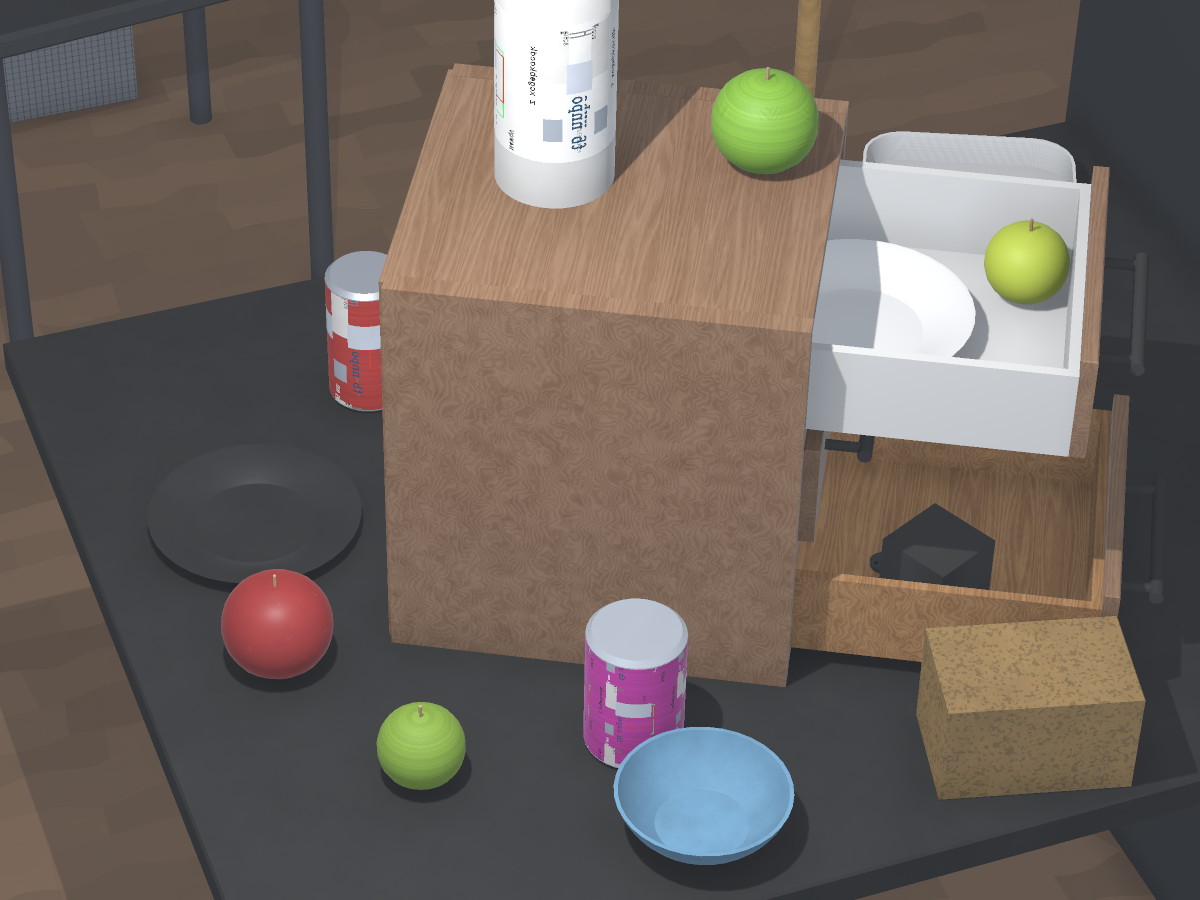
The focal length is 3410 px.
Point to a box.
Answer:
[1029, 707]

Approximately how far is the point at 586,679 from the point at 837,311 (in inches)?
13.16

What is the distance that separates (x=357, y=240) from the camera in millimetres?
4178

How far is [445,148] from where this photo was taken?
251.9 cm

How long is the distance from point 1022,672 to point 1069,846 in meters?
0.998

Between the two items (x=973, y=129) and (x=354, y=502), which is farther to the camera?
(x=973, y=129)

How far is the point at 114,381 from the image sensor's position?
2839mm

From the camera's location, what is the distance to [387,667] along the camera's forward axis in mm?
2580

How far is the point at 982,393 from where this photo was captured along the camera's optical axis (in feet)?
7.875

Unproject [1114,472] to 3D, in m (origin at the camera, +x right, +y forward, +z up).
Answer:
(0.393, 2.608, -0.017)

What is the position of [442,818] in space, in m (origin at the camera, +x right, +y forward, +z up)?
(-0.114, 2.460, -0.266)

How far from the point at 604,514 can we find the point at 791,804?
252mm

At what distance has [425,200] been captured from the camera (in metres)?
2.468

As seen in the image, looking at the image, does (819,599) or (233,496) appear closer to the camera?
(819,599)

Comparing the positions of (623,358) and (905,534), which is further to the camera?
(905,534)

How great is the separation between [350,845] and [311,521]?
35.1 cm

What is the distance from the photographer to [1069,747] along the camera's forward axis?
8.078ft

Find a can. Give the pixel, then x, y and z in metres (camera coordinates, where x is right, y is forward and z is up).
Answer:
(354,330), at (-0.198, 2.756, 0.097)

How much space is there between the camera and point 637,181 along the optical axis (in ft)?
8.171
